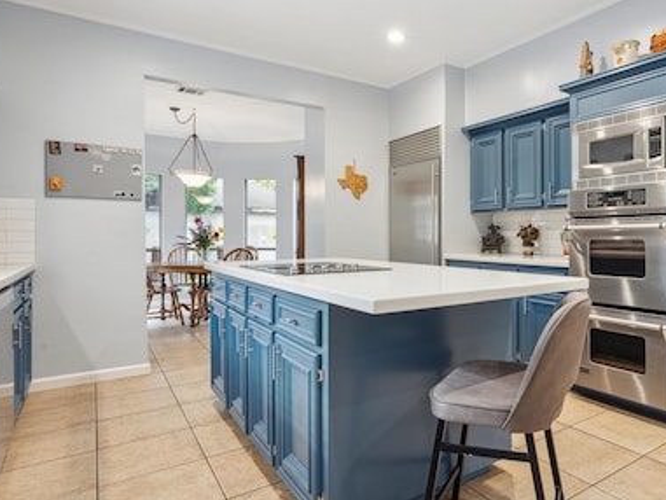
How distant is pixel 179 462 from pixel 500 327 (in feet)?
5.53

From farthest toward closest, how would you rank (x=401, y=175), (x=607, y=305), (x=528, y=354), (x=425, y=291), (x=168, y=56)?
(x=401, y=175)
(x=168, y=56)
(x=528, y=354)
(x=607, y=305)
(x=425, y=291)

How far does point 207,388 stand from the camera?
3.71 meters

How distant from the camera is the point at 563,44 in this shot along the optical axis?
3.46 metres

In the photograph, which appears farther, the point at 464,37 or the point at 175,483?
the point at 464,37

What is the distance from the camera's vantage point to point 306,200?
534cm

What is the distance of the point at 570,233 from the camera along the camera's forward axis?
295 centimetres

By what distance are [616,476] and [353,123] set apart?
13.0 ft

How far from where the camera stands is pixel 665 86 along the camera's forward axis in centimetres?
241

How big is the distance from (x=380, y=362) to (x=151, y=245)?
25.4 ft

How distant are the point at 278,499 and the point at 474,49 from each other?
3.76 meters

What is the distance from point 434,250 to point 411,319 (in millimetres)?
2784

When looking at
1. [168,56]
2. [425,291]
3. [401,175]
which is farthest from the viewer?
[401,175]

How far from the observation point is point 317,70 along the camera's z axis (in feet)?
15.8

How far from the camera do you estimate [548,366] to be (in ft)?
4.26

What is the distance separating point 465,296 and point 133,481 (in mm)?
1808

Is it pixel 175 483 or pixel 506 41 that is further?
pixel 506 41

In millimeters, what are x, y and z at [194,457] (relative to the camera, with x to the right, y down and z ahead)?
(-644, 1017, 2609)

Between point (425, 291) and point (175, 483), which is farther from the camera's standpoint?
point (175, 483)

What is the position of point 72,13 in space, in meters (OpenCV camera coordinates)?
(-1.85, -1.75, 3.89)

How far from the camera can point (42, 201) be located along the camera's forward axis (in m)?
3.88

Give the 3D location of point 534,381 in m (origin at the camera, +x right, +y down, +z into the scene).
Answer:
(0.57, 0.37, 1.30)

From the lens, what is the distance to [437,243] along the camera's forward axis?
4.44m
